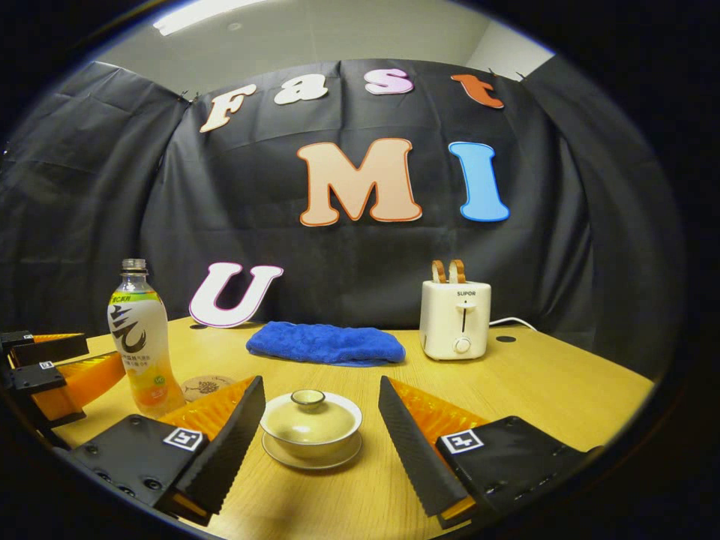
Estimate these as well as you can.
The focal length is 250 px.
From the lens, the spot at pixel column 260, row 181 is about 30.4 in away.
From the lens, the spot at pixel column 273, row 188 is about 30.1 in away.
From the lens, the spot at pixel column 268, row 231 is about 30.6 in away.
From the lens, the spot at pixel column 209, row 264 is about 31.6 in away.
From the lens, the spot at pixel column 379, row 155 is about 28.3 in away.
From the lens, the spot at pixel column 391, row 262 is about 28.6 in away.
